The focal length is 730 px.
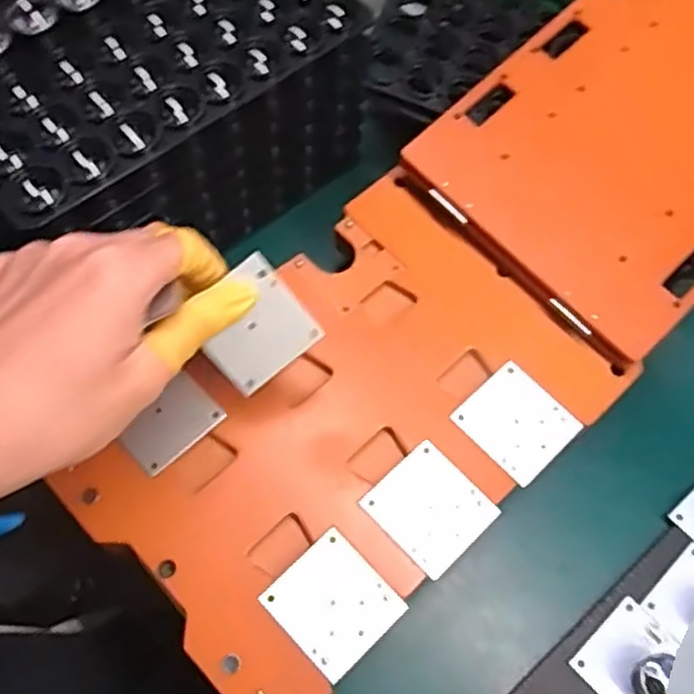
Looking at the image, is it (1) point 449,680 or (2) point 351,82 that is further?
(2) point 351,82

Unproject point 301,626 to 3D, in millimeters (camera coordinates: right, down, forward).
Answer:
(-19, 118, 305)

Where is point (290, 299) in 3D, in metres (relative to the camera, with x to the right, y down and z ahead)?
(-0.024, -0.020, 0.315)

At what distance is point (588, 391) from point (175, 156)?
0.224 m

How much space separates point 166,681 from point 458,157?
348mm

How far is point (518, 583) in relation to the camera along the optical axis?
0.350m

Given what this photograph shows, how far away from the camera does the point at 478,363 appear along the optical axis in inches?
14.26

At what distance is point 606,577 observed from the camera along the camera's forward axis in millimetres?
349

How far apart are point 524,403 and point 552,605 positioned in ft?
0.319

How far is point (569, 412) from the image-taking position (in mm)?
351

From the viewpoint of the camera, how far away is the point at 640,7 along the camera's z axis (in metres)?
0.413

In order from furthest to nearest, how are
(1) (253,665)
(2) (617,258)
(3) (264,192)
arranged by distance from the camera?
1. (3) (264,192)
2. (2) (617,258)
3. (1) (253,665)

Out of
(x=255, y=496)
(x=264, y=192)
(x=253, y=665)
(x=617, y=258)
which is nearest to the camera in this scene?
(x=253, y=665)

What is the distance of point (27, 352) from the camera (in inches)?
9.87

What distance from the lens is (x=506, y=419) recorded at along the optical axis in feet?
1.144

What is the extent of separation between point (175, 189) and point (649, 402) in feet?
0.874

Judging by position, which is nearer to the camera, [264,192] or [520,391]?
[520,391]

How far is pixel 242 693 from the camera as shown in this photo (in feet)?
0.963

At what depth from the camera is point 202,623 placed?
0.997ft

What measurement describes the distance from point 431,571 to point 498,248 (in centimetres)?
16.6

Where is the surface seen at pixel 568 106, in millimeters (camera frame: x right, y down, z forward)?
(118, -128, 395)

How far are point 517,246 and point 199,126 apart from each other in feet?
0.540

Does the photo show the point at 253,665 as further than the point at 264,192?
No
